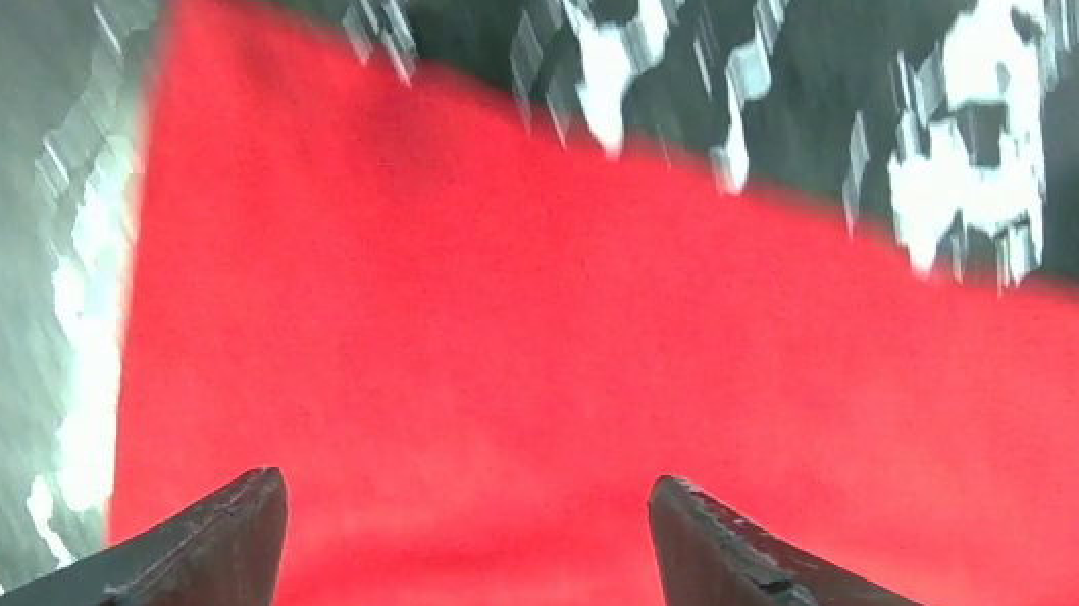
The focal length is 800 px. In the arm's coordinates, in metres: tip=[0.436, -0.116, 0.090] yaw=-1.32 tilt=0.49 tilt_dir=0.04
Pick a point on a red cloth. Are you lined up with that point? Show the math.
Red cloth: at (472, 325)
Spot straight below the gripper: (440, 359)
Error right in the image ~ 0.009 m
Error up in the image ~ 0.009 m
Image right, in the arm's axes = (cos(yaw), sin(yaw)) = (cos(-1.32), sin(-1.32)) = (0.248, -0.969)
Image up, in the arm's axes = (-sin(yaw), cos(yaw)) = (0.969, 0.248)
Move = error right * image right + error up * image up = 0.009 * (0.248, -0.969) + 0.009 * (0.969, 0.248) = (0.011, -0.006) m
Goal = tip + move = (0.436, -0.116) + (0.011, -0.006) = (0.447, -0.122) m
Distance to move = sqrt(0.011**2 + (-0.006)**2) = 0.013 m
Lined up (within 0.02 m)? 0.013 < 0.02, so yes
